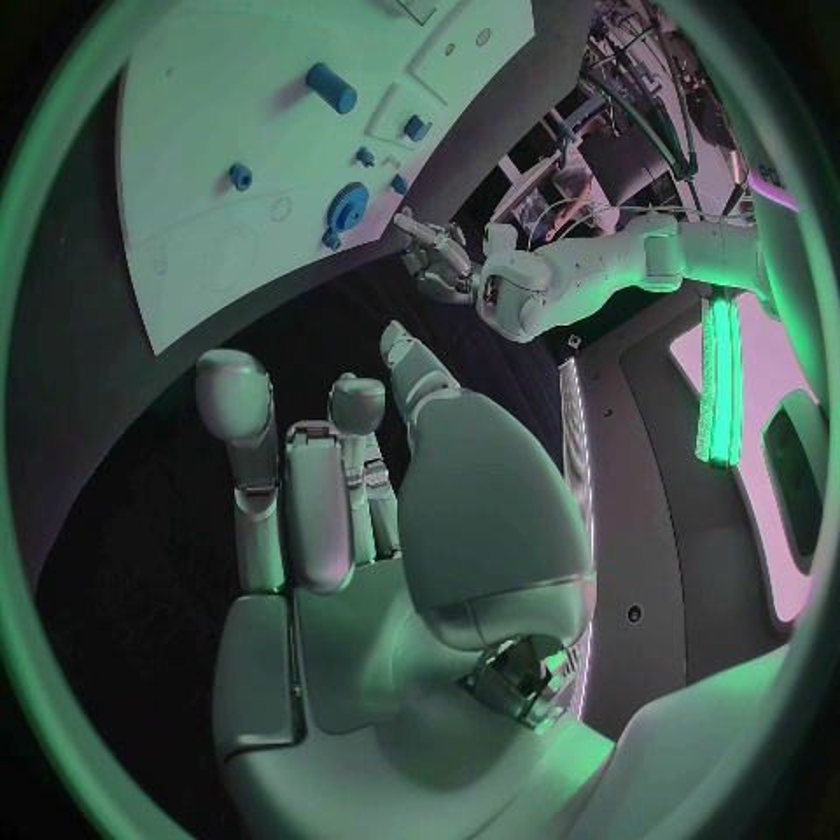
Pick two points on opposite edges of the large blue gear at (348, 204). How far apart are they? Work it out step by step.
True span ≈ 5.4 cm
Opposite edges: (336, 231), (359, 184)
Span in pixels = √((359 - 336)² + (231 - 184)²) = 52 px
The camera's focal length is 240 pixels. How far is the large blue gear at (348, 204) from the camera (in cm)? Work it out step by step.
Depth = focal length · true span / span in pixels = 240 · 5.4 / 52 = 24.9 cm
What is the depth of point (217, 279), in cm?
15.6
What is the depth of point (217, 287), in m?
0.163
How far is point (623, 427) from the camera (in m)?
1.352
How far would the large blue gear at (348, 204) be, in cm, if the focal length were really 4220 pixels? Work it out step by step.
Depth = focal length · true span / span in pixels = 4220 · 5.4 / 52 = 438.2 cm
